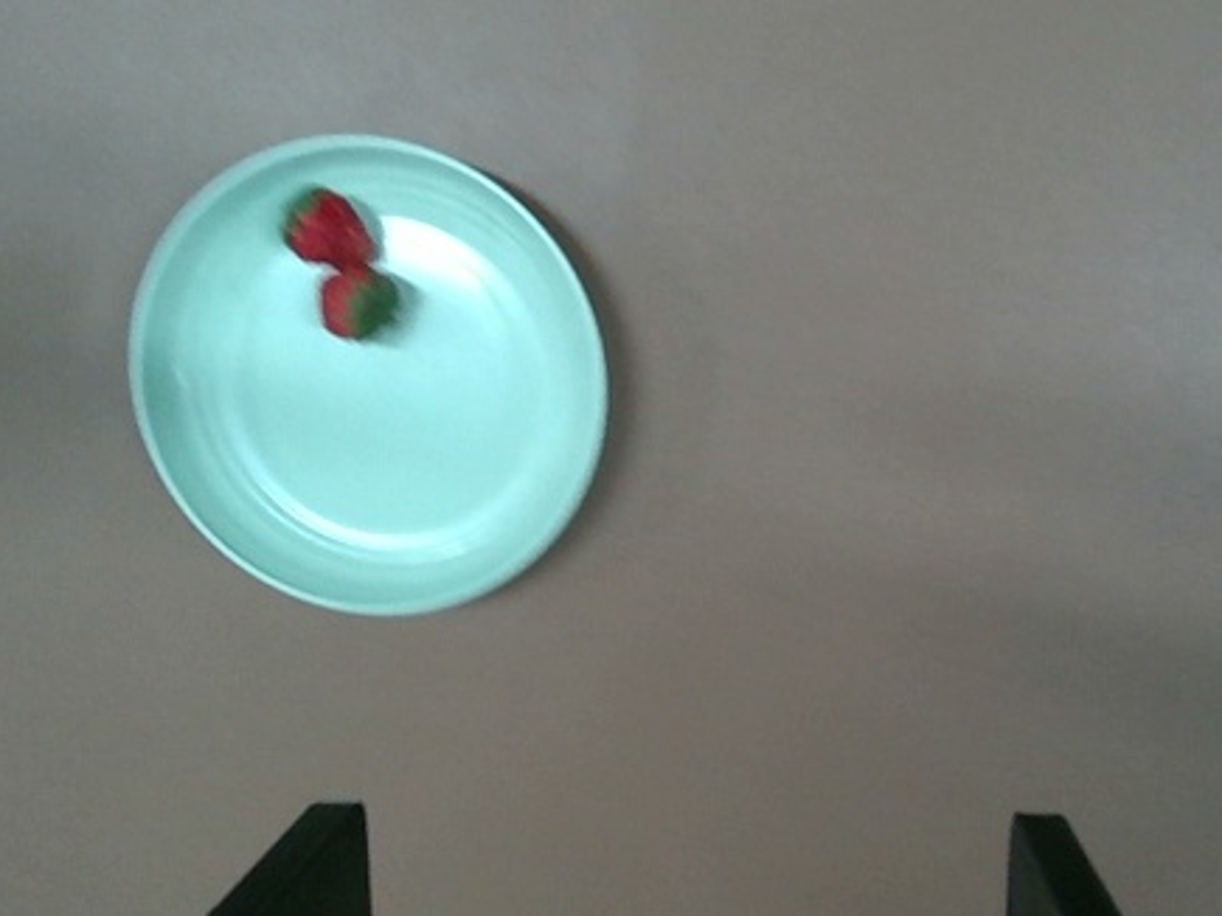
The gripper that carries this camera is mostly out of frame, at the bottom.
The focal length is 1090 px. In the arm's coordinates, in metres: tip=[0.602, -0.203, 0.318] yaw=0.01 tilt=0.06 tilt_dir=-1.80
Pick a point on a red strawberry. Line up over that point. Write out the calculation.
Red strawberry: pixel (321, 226)
Where the gripper would land: (745, 500)
Gap right in the image: about -0.167 m
Gap up in the image: about 0.120 m
Image right, in the arm's axes = (cos(yaw), sin(yaw)) = (cos(0.01), sin(0.01)) = (1.000, 0.010)
Image up, in the arm's axes = (-sin(yaw), cos(yaw)) = (-0.010, 1.000)
Move = gap right * image right + gap up * image up = -0.167 * (1.000, 0.010) + 0.120 * (-0.010, 1.000) = (-0.168, 0.118) m
New position = tip + move = (0.602, -0.203) + (-0.168, 0.118) = (0.434, -0.085) m
Length of the move = sqrt((-0.168)^2 + 0.118^2) = 0.205 m
Already lined up (within 0.02 m)? 0.205 >= 0.02, so no
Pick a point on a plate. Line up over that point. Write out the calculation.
Plate: pixel (397, 470)
Where the gripper would land: (745, 500)
Gap right in the image: about -0.152 m
Gap up in the image: about 0.017 m
Image right, in the arm's axes = (cos(yaw), sin(yaw)) = (cos(0.01), sin(0.01)) = (1.000, 0.010)
Image up, in the arm's axes = (-sin(yaw), cos(yaw)) = (-0.010, 1.000)
Move = gap right * image right + gap up * image up = -0.152 * (1.000, 0.010) + 0.017 * (-0.010, 1.000) = (-0.152, 0.015) m
New position = tip + move = (0.602, -0.203) + (-0.152, 0.015) = (0.450, -0.188) m
Length of the move = sqrt((-0.152)^2 + 0.015^2) = 0.153 m
Already lined up (within 0.02 m)? 0.153 >= 0.02, so no
